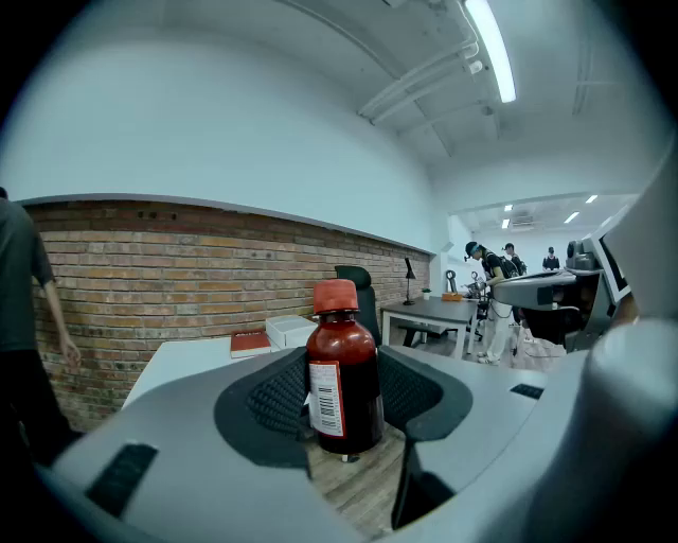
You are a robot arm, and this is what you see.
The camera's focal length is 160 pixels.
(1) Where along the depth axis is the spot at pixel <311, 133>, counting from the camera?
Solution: 86.0 centimetres
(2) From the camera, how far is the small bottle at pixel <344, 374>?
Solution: 8.2 centimetres
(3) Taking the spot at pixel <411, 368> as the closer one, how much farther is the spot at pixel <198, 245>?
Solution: 56.6 centimetres
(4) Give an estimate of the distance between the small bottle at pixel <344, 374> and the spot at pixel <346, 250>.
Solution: 119.0 centimetres
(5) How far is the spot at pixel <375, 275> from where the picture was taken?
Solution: 147.0 centimetres
